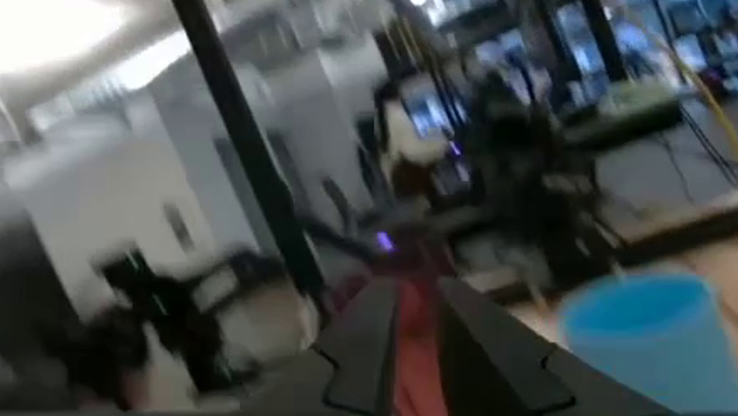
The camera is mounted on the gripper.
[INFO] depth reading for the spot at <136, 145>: 455 centimetres
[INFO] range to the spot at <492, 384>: 7 centimetres
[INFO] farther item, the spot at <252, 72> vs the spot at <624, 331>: the spot at <252, 72>
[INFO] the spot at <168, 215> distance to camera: 458 centimetres
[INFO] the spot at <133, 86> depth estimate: 441 centimetres
